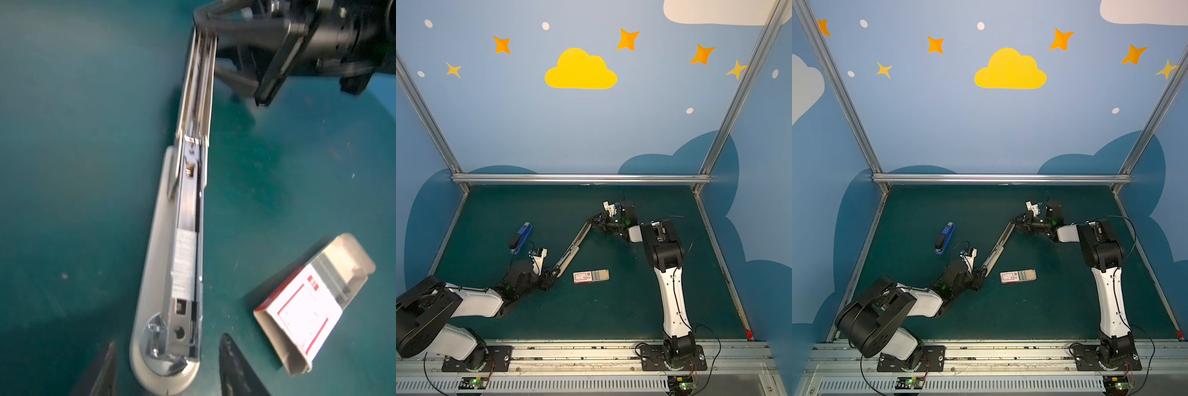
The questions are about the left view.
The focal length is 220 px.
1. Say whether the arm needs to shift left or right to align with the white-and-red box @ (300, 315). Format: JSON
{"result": "right"}
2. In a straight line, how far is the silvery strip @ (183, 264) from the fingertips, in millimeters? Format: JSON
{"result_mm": 33}
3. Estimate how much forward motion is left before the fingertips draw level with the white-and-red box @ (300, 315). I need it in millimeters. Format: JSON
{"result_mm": 37}
